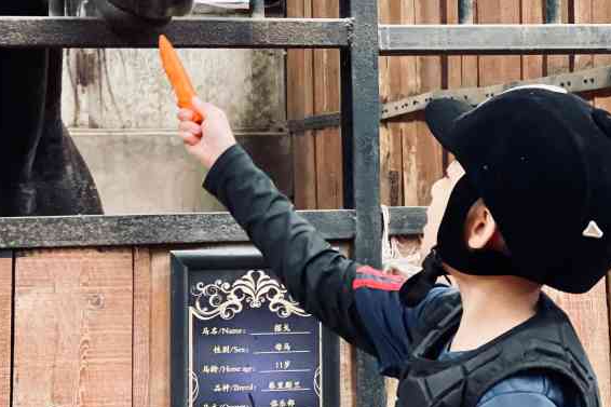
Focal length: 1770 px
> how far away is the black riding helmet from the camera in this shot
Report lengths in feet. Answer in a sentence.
The camera depth at the black riding helmet is 6.7 ft.
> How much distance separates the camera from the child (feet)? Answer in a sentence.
The photo places the child at a depth of 7.1 ft.
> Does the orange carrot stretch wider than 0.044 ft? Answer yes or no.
Yes
